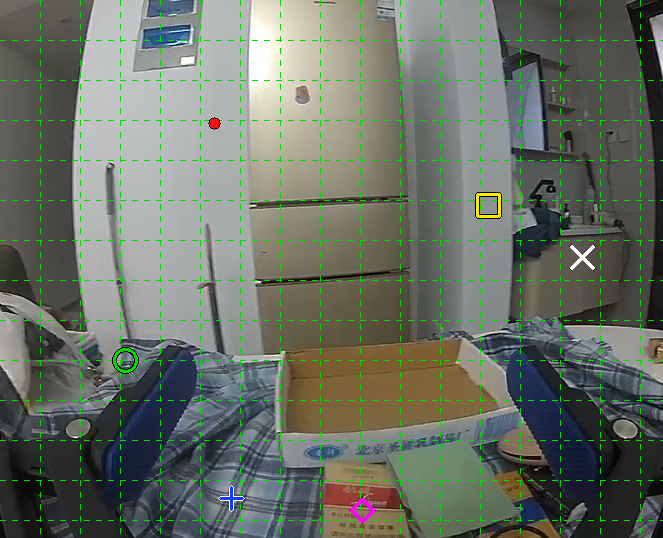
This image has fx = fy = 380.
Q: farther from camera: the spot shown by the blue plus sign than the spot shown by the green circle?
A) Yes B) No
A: B
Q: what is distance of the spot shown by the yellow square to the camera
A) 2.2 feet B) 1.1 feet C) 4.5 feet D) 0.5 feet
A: C
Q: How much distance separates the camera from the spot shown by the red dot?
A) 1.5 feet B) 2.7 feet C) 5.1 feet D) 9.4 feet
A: C
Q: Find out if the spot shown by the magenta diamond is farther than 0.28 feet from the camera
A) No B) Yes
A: B
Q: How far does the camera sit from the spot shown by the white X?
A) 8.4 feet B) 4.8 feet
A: B
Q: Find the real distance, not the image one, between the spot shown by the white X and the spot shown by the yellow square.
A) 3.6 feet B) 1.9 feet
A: B
